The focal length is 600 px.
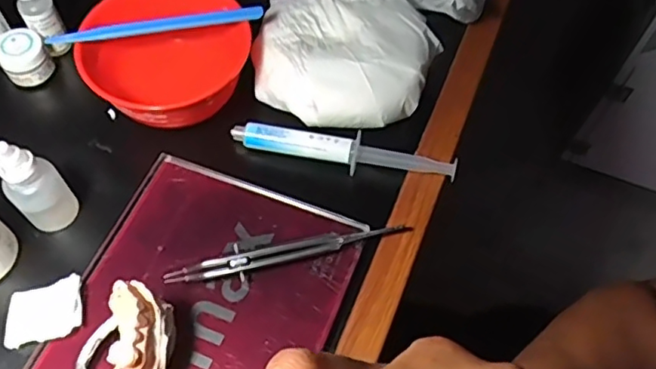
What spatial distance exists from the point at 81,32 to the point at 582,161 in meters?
1.14

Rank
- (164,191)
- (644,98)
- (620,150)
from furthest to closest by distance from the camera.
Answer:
(620,150) → (644,98) → (164,191)

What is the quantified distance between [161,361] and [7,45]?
256mm

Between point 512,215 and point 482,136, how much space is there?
0.685 ft

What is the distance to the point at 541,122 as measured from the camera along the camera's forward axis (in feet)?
4.12

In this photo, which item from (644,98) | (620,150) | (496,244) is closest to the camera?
(644,98)

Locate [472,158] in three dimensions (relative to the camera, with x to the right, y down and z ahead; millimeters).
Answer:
(332, -58, 1374)

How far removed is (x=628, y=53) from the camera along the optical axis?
1.02 m

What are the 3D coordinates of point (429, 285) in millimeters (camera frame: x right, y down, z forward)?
(133, 133, 779)

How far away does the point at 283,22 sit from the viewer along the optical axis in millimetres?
417

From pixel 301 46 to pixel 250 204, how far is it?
0.370ft

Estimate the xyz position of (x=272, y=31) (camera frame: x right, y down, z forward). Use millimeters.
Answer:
(-38, -105, 415)

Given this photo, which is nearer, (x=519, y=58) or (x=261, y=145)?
(x=261, y=145)

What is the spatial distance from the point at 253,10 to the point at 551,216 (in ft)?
3.74

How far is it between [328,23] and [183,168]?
142mm

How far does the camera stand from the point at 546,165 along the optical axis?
4.311 feet

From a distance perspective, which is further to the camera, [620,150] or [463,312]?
[620,150]

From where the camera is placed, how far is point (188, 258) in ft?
1.17

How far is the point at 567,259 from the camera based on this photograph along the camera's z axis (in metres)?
1.39

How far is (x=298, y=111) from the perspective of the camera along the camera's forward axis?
0.40 metres

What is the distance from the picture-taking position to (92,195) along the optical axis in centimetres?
39.2

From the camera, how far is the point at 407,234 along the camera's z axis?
0.38 m
